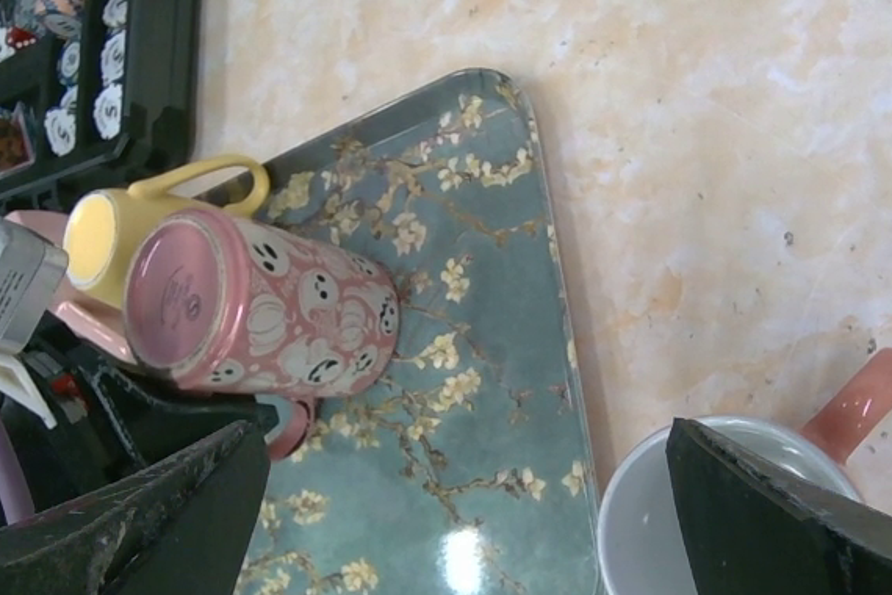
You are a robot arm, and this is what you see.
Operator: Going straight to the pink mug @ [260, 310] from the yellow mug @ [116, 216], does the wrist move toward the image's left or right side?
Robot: right
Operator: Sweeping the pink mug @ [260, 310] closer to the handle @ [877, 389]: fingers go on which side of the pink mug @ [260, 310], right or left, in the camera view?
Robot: left
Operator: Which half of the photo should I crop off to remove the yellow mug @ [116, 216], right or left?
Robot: left
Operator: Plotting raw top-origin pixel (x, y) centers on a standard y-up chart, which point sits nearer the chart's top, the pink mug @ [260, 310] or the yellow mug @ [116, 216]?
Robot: the pink mug
